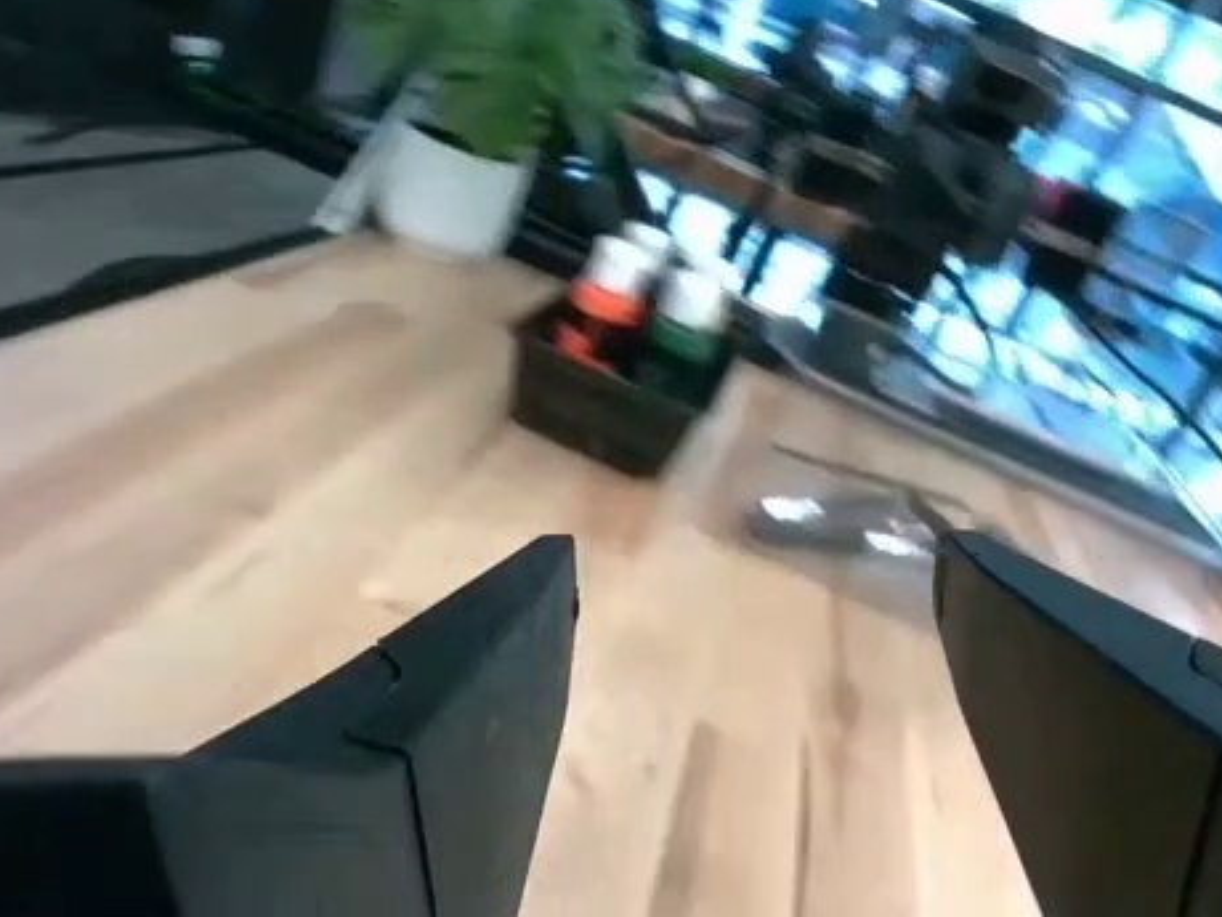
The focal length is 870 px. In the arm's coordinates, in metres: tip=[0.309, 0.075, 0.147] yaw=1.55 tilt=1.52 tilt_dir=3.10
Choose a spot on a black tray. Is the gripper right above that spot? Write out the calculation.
Black tray: pixel (607, 415)
Going straight down, the gripper lands: below the image
Error right in the image ≈ -0.015 m
Error up in the image ≈ 0.313 m
Image right, in the arm's axes = (cos(yaw), sin(yaw)) = (cos(1.55), sin(1.55)) = (0.021, 1.000)
Image up, in the arm's axes = (-sin(yaw), cos(yaw)) = (-1.000, 0.021)
Move = error right × image right + error up × image up = -0.015 × (0.021, 1.000) + 0.313 × (-1.000, 0.021) = (-0.313, -0.008) m
New position = tip + move = (0.309, 0.075) + (-0.313, -0.008) = (-0.004, 0.067) m
Length of the move = √((-0.313)² + (-0.008)²) = 0.313 m
Lined up (within 0.02 m)? 0.313 ≥ 0.02, so no
